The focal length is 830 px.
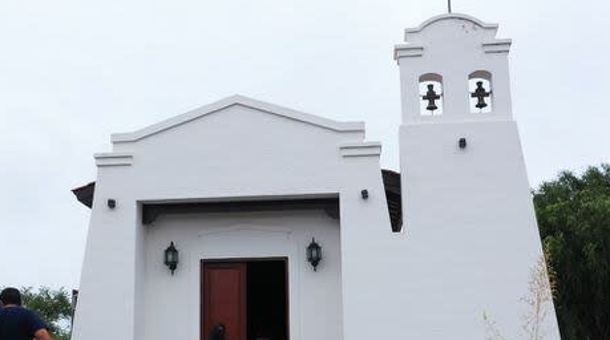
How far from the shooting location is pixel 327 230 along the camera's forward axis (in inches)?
573

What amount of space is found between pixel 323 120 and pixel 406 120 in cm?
139

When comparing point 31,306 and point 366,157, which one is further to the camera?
point 31,306

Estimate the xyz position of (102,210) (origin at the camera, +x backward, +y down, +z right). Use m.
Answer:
(-14.07, 0.69, -3.45)

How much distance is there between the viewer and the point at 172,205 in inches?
570

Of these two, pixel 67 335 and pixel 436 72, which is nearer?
pixel 436 72

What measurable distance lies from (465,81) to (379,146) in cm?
193

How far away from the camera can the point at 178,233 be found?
1461 centimetres

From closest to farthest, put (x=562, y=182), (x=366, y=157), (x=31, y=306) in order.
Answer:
1. (x=366, y=157)
2. (x=562, y=182)
3. (x=31, y=306)

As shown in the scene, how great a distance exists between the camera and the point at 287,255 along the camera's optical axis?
47.5 ft

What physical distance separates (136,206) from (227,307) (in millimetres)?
2368

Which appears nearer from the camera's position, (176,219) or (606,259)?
(176,219)

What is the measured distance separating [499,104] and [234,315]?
5775 millimetres

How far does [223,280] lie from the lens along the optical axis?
1451 centimetres

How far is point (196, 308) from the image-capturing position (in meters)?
14.2

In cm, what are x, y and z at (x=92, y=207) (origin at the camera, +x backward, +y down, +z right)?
(-1411, 65, -365)

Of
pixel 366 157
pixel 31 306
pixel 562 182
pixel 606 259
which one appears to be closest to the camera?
pixel 366 157

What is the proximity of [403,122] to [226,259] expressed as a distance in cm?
387

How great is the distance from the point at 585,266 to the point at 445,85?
9942 mm

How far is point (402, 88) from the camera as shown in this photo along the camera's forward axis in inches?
568

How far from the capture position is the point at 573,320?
22.8 meters

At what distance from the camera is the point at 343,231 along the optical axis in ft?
44.6

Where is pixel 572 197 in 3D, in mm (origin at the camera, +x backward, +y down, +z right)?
(-25054, 821, 7933)
